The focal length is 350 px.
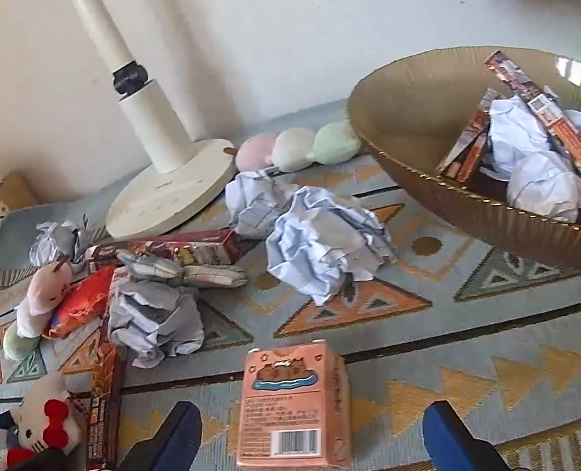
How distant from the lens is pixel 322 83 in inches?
14.97

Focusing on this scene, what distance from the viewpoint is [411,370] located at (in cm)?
14.7

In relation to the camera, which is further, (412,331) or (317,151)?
(317,151)

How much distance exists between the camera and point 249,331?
19.5cm

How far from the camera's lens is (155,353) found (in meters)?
0.18

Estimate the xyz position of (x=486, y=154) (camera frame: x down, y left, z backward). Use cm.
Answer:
(-6.5, -13.6, -21.6)

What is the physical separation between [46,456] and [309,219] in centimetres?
20.4

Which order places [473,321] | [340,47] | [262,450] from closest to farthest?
[262,450] → [473,321] → [340,47]

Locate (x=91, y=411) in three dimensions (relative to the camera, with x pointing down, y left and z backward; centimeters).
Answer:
(9.8, 12.3, -16.6)

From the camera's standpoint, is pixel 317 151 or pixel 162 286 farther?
pixel 317 151

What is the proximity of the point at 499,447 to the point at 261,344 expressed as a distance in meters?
0.13

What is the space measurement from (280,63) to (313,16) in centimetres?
6.7

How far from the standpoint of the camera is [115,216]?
34.3cm

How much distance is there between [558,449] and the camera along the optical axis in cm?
9.3

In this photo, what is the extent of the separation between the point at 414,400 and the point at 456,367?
0.03m

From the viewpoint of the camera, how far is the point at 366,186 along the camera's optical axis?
26.2 cm

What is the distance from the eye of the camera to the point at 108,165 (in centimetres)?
44.4

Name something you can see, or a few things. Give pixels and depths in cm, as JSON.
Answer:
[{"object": "ribbed gold bowl", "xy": [560, 247], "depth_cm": 10.5}, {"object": "pink carton", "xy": [295, 411], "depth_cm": 12.6}]
